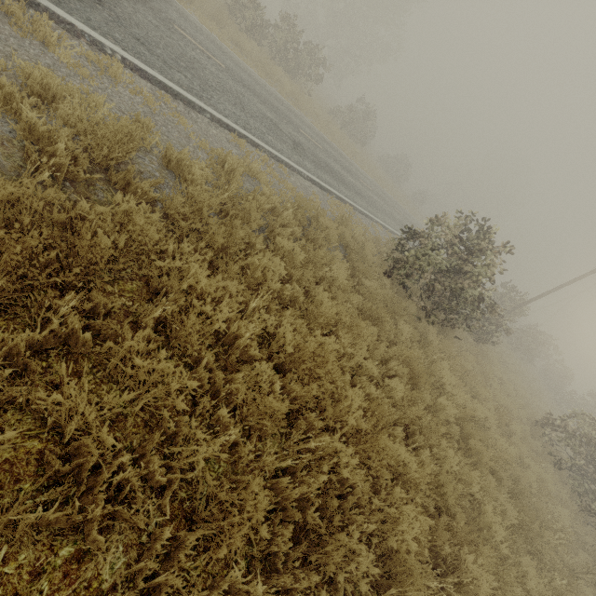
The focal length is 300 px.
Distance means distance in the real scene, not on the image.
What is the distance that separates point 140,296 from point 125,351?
3.25 ft

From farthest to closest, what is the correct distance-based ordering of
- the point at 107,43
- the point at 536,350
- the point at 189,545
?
the point at 536,350 > the point at 107,43 > the point at 189,545

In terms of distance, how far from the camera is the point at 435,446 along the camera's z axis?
5766 mm

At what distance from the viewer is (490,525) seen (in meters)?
5.07

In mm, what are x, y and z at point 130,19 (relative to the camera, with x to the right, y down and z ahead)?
(-3598, -6003, 6414)

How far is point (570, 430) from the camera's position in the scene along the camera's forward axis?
38.4 ft

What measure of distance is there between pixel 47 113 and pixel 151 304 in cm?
280

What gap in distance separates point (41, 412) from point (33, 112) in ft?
10.6

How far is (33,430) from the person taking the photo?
2.12m

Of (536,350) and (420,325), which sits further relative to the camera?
(536,350)

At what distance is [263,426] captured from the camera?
10.7ft

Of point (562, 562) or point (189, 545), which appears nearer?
point (189, 545)

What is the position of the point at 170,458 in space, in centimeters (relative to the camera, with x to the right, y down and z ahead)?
(-102, 130, 240)

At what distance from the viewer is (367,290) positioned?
25.5 ft

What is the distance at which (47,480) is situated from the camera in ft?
6.68

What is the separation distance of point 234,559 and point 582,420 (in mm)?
15972

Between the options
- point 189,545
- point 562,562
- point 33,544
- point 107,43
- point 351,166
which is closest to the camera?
point 33,544

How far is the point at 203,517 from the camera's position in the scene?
2.45 m

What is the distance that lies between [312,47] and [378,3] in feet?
69.4

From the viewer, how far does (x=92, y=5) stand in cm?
555

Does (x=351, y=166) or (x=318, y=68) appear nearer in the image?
(x=351, y=166)

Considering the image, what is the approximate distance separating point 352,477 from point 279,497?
1.05 meters

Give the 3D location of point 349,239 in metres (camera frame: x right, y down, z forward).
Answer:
(1.48, -1.66, 8.51)
